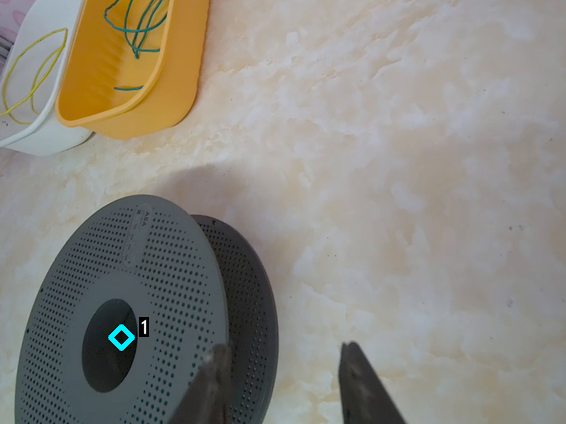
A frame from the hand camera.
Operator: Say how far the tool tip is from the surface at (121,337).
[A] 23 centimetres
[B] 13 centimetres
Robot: A
